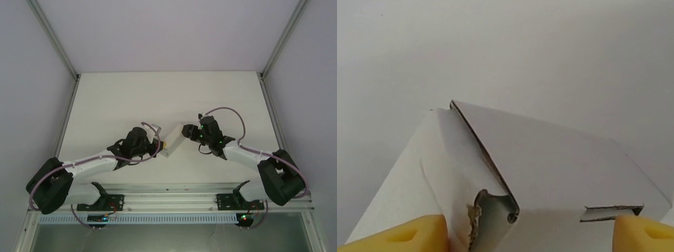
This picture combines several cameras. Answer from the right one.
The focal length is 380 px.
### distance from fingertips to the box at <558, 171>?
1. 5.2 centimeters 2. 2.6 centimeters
2

